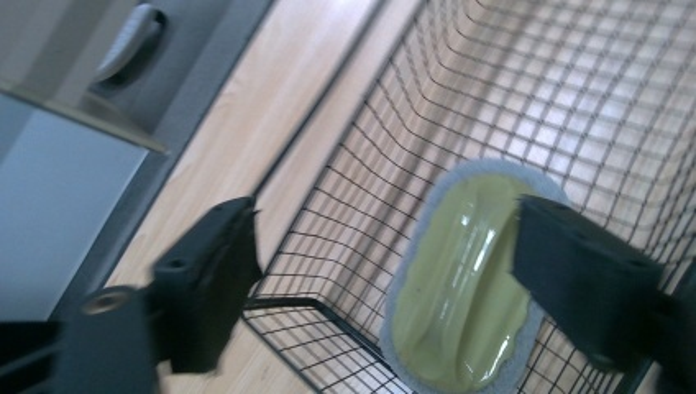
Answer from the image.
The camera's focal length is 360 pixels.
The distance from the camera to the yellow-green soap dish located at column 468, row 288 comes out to 0.174 metres.
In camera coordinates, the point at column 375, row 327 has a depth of 0.229 metres.
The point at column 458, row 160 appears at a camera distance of 0.235 metres.
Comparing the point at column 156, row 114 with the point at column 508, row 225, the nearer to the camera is the point at column 508, row 225.
